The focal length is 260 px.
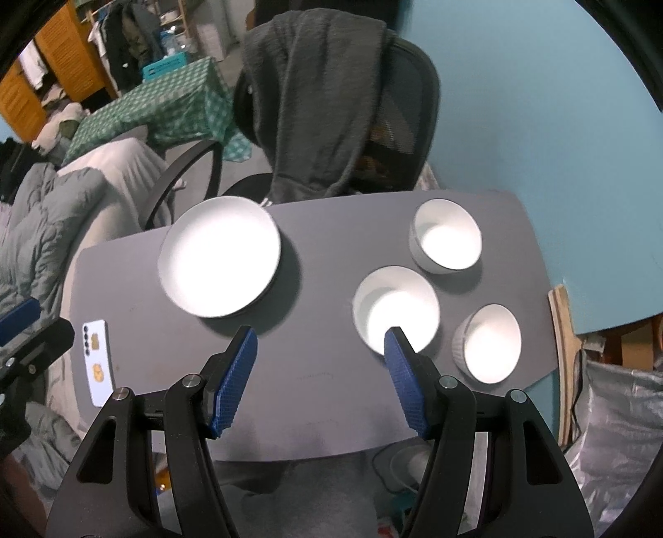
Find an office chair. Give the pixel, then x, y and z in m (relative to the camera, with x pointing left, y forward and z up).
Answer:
[398,95], at (-0.127, 0.333, 0.282)

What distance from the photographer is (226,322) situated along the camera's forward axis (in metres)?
0.314

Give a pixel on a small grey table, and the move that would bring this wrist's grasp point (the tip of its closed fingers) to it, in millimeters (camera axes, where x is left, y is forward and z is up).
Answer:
(315,373), offset (7, 169, -92)

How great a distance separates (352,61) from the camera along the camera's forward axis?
30.6 cm

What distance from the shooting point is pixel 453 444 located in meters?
0.048

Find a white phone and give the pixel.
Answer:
(96, 362)

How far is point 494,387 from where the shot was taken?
0.289 m

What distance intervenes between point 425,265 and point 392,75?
1.008ft

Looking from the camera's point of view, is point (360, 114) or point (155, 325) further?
point (360, 114)

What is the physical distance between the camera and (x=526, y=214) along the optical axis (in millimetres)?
383

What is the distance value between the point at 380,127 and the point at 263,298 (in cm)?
35.1

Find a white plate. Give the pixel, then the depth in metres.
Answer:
[220,257], 0.329 metres

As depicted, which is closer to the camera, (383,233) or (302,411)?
(302,411)

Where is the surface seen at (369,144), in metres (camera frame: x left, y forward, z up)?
(-0.095, 0.442, 0.239)

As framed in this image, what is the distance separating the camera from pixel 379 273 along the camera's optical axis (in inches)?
11.49

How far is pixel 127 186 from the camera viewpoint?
2.441 feet

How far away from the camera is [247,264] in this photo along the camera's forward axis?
1.069 ft

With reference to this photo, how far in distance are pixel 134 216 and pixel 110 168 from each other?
228 millimetres

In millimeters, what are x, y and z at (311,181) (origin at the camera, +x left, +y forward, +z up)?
(20, 556, 198)

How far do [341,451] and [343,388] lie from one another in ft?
0.290

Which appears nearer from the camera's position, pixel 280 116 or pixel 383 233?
pixel 383 233
